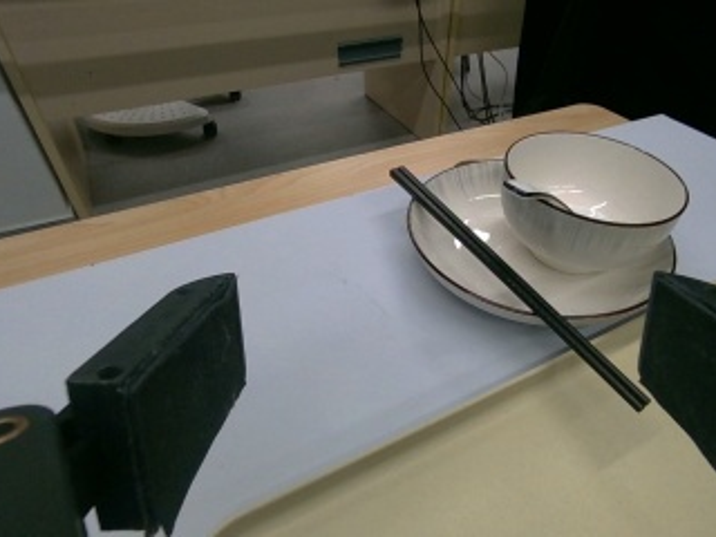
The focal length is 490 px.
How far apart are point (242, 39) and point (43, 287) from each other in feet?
3.660

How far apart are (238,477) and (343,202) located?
23.6cm

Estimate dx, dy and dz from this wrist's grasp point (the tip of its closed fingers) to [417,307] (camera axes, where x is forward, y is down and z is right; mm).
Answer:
(202, 18, 21)

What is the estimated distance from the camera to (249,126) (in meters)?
1.854

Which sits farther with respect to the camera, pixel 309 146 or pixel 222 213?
pixel 309 146

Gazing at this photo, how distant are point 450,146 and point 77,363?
0.399m

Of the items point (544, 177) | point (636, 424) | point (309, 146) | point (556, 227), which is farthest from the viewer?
point (309, 146)

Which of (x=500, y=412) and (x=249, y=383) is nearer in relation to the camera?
(x=500, y=412)

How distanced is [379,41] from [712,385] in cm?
152.2

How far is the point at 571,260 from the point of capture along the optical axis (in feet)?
0.949

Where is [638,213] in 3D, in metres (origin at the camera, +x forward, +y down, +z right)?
(0.318, -0.038, 0.192)

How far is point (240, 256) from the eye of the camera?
1.175 feet

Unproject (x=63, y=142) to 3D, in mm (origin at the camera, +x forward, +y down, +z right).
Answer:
(1381, -347, -802)

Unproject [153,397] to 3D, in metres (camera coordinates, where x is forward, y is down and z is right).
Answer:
(0.066, 0.017, -0.027)

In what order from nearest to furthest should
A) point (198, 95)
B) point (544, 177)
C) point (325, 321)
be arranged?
point (325, 321), point (544, 177), point (198, 95)

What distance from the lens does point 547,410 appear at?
250 millimetres

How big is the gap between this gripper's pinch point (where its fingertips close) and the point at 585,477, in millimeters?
169

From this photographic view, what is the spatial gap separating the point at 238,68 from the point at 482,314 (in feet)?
3.995

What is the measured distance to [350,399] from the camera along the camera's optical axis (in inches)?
10.38

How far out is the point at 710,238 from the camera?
363 mm

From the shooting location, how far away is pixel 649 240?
0.888ft

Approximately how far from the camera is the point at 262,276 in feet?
1.118

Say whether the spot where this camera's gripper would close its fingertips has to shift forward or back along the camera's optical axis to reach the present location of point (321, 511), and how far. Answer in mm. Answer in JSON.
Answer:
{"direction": "forward", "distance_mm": 104}

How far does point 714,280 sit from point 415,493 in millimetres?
248

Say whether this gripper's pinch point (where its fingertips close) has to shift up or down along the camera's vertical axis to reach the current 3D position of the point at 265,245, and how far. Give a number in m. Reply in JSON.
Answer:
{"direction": "up", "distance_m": 0.025}

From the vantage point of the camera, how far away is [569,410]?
249mm

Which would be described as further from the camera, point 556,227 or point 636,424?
point 556,227
